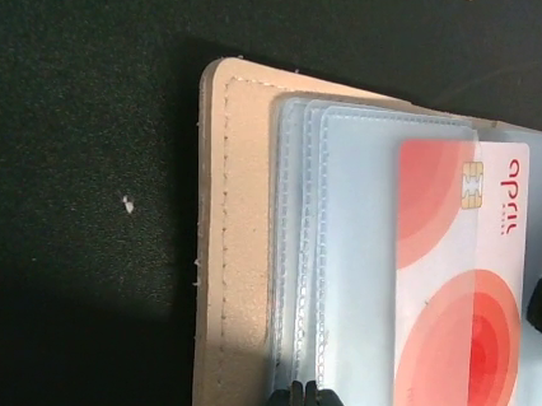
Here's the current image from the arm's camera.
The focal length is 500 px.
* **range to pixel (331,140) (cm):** 9
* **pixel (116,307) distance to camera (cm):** 8
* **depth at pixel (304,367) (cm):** 9
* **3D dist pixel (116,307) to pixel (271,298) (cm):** 3
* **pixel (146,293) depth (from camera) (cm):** 8
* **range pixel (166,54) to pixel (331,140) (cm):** 3
